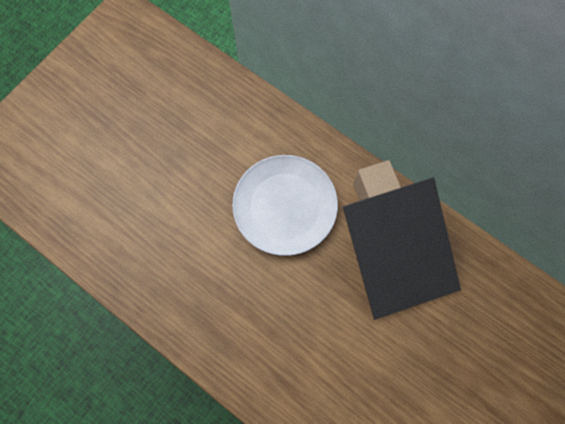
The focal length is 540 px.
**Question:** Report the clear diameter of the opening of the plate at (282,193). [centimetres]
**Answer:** About 19 centimetres

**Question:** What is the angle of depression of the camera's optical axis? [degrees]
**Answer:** About 73°

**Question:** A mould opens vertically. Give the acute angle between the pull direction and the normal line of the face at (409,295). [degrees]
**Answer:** About 27°

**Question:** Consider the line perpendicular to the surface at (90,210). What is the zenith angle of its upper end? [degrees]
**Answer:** About 0°

